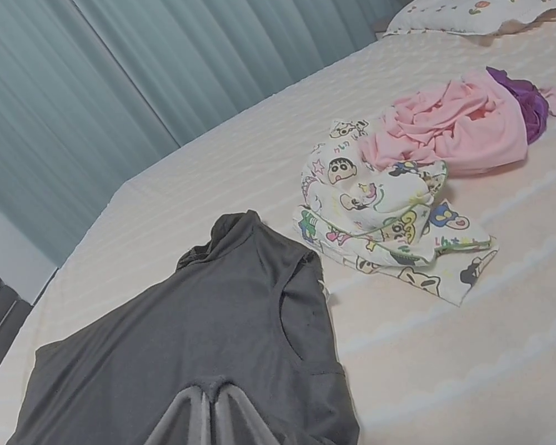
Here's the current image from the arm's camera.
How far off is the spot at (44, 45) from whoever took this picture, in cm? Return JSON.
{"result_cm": 120.1}
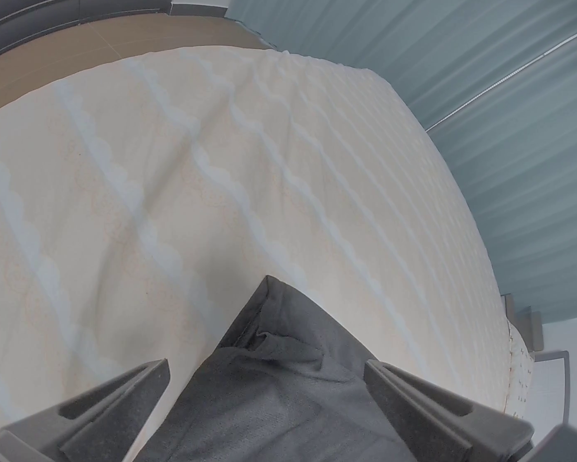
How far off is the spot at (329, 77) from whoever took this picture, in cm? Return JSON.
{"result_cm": 42.5}
